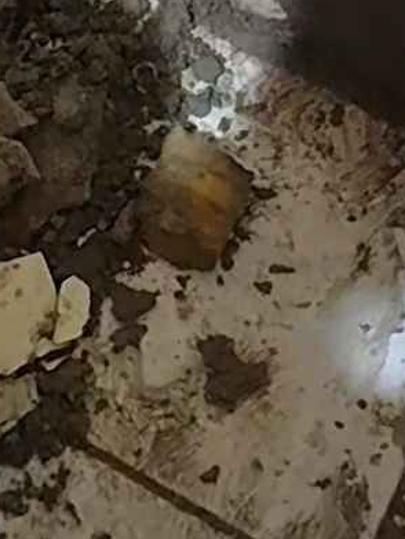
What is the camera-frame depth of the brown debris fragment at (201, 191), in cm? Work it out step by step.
Edge pixels: (216, 142), (159, 257)
Physical size parallel to the image plane: about 8.6 cm
Apparent size = sqrt((216 - 159)^2 + (257 - 142)^2) = 128 px
Focal length: about 780 px
Distance = focal length * physical size / apparent size = 780 * 8.6 / 128 = 52.4 cm
